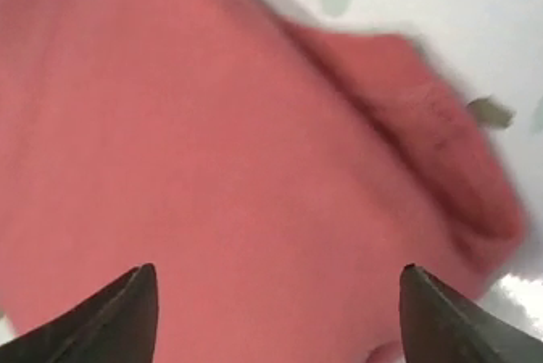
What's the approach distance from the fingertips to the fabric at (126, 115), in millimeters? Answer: 122 mm.
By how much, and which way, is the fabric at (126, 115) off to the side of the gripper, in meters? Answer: My estimate is 0.066 m to the left.
